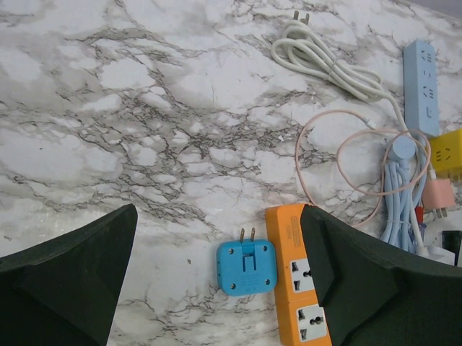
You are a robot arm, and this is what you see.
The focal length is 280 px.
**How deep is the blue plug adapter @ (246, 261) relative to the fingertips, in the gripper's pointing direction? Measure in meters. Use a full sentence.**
The forward distance from the fingertips along the tool axis to the blue plug adapter @ (246, 261) is 0.045 meters.

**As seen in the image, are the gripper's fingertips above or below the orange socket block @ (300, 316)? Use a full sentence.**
The gripper's fingertips appear above the orange socket block @ (300, 316) in the image.

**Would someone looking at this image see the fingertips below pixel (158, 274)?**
No.

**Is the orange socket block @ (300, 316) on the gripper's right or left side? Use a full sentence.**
Relative to my fingers, the orange socket block @ (300, 316) is on my right.

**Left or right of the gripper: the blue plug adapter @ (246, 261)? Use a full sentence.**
Relative to the end effector, the blue plug adapter @ (246, 261) falls on the right.

